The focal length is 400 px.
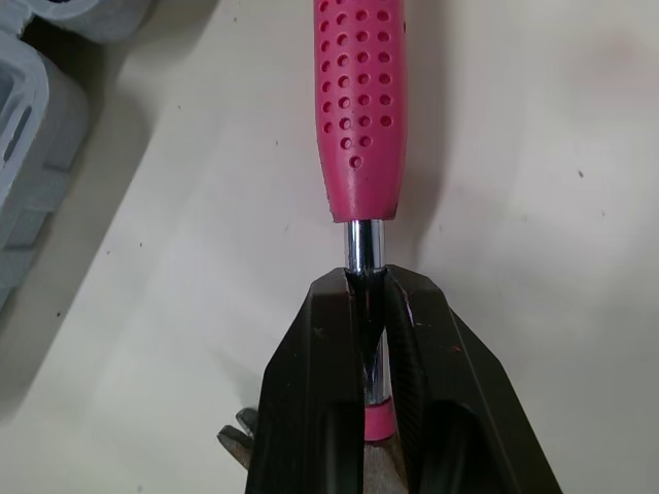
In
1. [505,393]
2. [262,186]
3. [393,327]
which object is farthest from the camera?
[262,186]

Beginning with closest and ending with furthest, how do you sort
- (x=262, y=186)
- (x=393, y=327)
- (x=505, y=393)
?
(x=505, y=393), (x=393, y=327), (x=262, y=186)

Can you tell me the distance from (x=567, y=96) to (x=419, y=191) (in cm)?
4.2

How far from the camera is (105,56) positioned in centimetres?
11.5

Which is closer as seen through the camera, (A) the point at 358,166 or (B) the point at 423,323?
(B) the point at 423,323

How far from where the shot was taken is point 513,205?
9.9 cm

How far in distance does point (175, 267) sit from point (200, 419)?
44 mm

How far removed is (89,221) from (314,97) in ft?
0.247

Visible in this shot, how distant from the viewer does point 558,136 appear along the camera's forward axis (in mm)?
97

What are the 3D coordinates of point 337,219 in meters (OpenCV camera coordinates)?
(0.002, -0.007, 0.096)

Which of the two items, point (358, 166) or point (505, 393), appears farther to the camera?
point (358, 166)

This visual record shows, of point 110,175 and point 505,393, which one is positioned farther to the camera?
point 110,175

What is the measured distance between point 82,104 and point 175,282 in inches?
2.24

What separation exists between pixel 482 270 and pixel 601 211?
3.1cm

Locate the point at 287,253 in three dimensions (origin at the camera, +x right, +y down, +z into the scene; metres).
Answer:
(-0.011, 0.001, 0.108)

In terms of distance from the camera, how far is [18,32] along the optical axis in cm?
10.1

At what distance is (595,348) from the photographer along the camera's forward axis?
9.5cm

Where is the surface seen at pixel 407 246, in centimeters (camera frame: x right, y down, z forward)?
(2.0, -0.1, 10.2)

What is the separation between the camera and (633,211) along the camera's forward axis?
0.309 feet

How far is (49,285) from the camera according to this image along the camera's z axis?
0.120m

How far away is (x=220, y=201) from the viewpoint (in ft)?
0.366

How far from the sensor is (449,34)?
0.099m

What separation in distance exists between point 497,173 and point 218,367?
0.091 meters
